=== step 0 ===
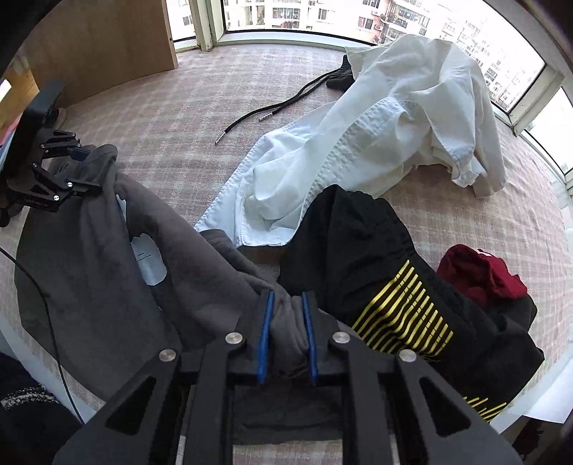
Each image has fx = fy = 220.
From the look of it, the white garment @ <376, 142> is 180 millimetres from the camera.
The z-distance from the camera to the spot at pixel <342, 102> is 193 millimetres.
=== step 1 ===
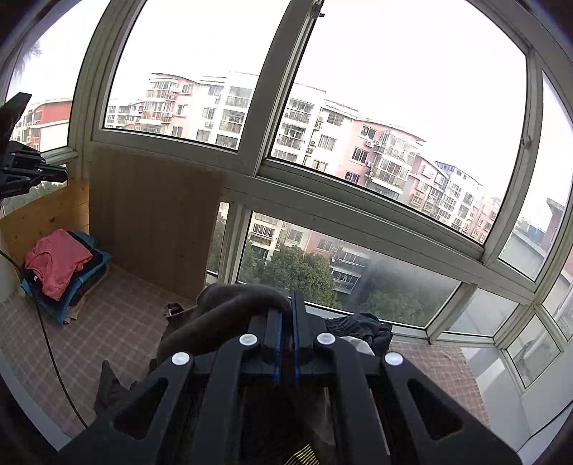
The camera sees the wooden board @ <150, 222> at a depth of 570 millimetres.
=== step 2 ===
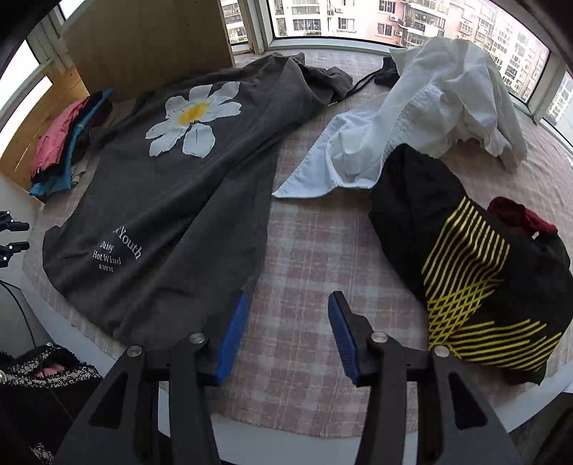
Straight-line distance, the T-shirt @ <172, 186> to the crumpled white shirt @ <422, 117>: 342 millimetres.
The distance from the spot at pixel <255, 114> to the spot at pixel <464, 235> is 314 millimetres.
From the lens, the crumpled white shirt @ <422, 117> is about 205 millimetres away.
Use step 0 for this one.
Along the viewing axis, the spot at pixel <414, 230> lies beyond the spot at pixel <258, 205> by 31 millimetres.
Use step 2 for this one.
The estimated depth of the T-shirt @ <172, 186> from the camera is 270 millimetres.
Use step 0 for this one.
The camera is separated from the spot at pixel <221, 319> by 140 millimetres.
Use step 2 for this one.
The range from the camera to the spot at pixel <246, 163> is 254 millimetres.
